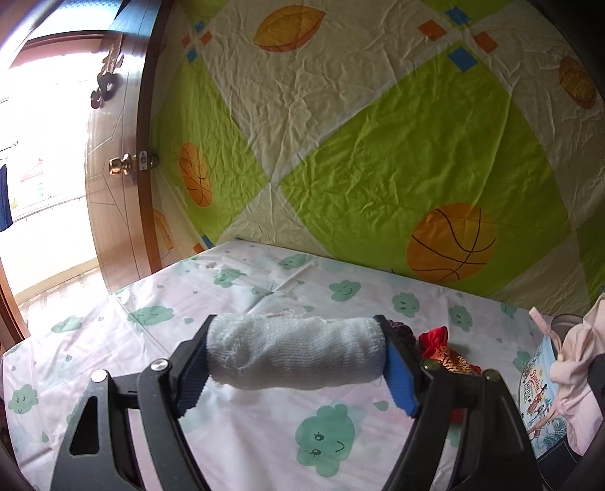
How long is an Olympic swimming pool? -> An Olympic swimming pool is 50 metres long.
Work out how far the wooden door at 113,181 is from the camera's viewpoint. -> 58.3 cm
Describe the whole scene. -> A gripper holds a rolled white cloth above a surface covered in a pale sheet with green cloud faces. Behind it hangs a green and cream fabric printed with sports balls, and a brown door stands open on the left. A shiny red item and a few other things lie on the right.
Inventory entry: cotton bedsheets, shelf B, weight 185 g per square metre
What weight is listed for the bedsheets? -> The listed weight is 185 g per square metre.
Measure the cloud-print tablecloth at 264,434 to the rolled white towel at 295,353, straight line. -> 11.3 cm
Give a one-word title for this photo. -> Grasping
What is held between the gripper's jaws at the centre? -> A rolled white cloth
